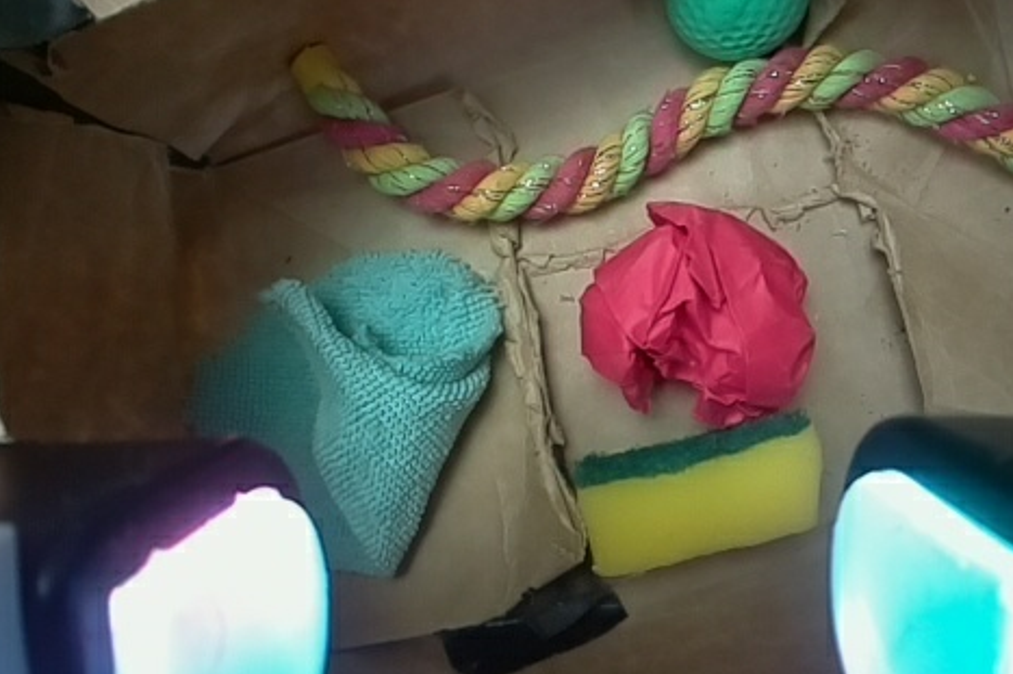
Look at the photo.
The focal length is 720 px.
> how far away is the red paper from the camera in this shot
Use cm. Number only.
16.9
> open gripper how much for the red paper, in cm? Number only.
5.6
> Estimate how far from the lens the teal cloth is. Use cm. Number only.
19.0
